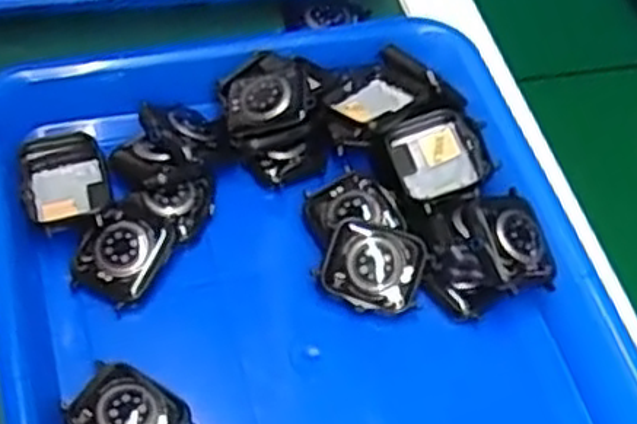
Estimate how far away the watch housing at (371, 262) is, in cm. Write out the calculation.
Edge pixels: (320, 268), (424, 268)
Real size ≈ 4.5 cm
Size in the image = 424 − 320 = 104 px
Focal length ≈ 890 px
Depth = focal length × real size ÷ size in the image = 890 × 4.5 ÷ 104 = 38.5 cm
